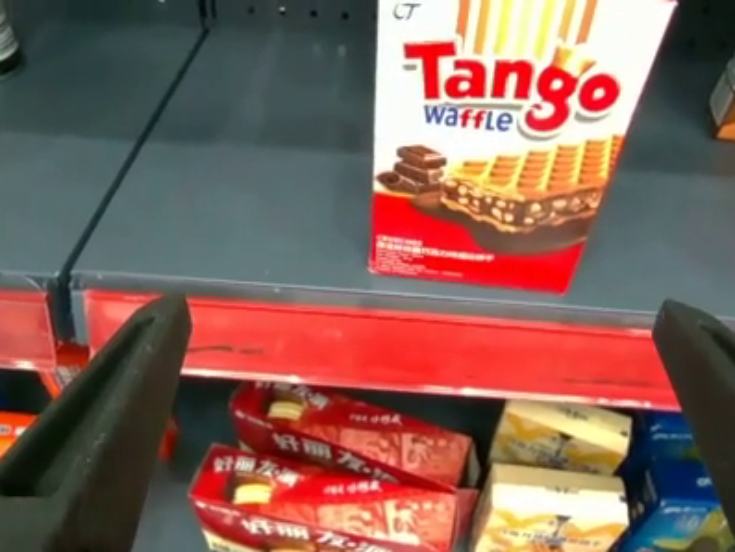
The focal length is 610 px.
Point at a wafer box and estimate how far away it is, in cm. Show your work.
Pixel: (508, 138)
Endpoints: (374, 137), (620, 147)
Apparent size = √((620 − 374)² + (147 − 137)²) = 246 px
Actual size ≈ 9.9 cm
Depth = focal length × actual size ÷ apparent size = 610 × 9.9 ÷ 246 = 24.5 cm
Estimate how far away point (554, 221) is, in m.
0.27
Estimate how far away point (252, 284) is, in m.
0.30
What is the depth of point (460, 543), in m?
0.65
